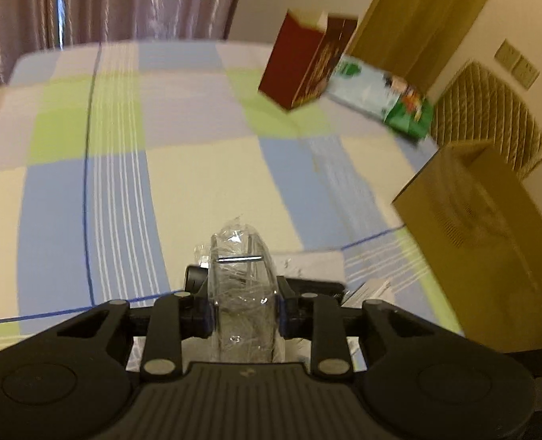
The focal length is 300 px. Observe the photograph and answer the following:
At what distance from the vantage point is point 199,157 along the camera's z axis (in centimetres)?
33.8

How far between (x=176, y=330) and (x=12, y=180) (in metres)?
0.306

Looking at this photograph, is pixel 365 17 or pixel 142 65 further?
pixel 365 17

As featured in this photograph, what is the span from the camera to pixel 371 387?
5.4cm

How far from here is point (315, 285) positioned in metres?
0.273

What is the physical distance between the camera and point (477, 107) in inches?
30.37

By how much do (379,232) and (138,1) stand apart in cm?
135.5

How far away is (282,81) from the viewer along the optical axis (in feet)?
1.357

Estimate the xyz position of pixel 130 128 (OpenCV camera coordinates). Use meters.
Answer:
(-0.172, -0.112, 0.324)

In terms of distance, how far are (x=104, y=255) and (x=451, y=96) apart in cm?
109.5

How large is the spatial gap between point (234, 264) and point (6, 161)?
31.4 centimetres

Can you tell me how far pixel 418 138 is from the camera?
1.668ft

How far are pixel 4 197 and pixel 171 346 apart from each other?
11.85 inches

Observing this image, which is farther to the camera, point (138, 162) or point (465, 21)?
point (465, 21)

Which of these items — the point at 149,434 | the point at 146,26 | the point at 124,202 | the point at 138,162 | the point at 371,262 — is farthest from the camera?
the point at 146,26

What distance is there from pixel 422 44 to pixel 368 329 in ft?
3.261

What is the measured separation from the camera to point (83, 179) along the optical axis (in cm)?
26.9

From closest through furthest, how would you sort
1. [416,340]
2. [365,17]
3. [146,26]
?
[416,340] < [365,17] < [146,26]

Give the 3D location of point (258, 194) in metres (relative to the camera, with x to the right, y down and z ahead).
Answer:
(-0.014, -0.029, 0.337)

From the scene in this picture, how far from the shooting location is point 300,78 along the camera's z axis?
1.293 feet

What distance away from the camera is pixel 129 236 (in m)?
0.259

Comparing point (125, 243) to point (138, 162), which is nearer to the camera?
point (125, 243)

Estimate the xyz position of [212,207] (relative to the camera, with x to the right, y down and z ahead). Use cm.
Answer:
(-6.1, -1.3, 30.8)
